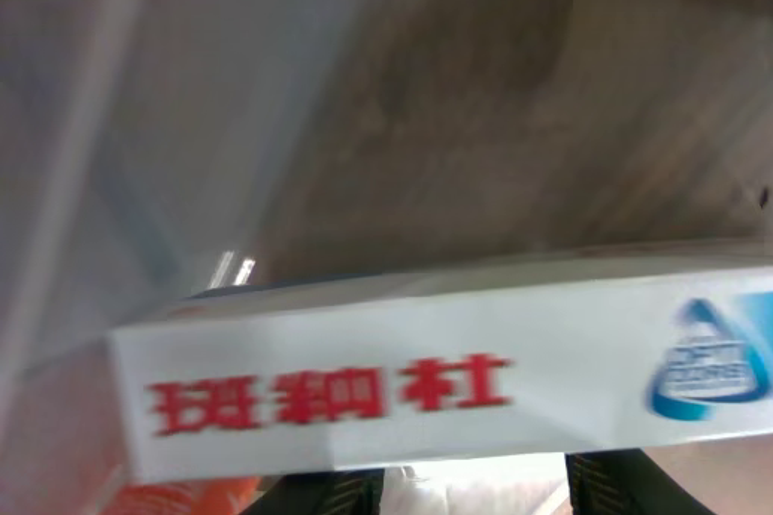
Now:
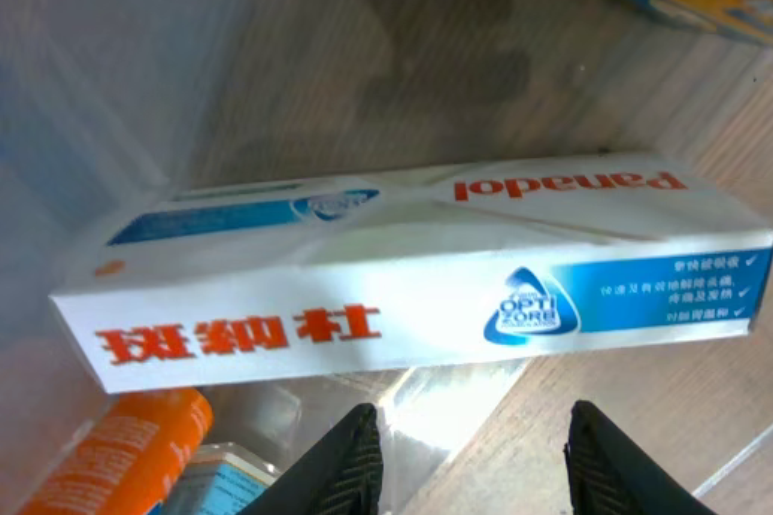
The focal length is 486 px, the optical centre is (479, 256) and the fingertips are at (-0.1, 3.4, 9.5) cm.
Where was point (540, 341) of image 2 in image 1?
[727, 412]
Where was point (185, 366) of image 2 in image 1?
[250, 442]
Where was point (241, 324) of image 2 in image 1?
[331, 379]
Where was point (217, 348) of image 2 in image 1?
[294, 415]
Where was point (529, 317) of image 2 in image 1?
[708, 374]
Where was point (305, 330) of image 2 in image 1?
[411, 391]
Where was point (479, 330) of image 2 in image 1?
[639, 394]
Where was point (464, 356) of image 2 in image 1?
[620, 436]
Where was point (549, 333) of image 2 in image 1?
[740, 400]
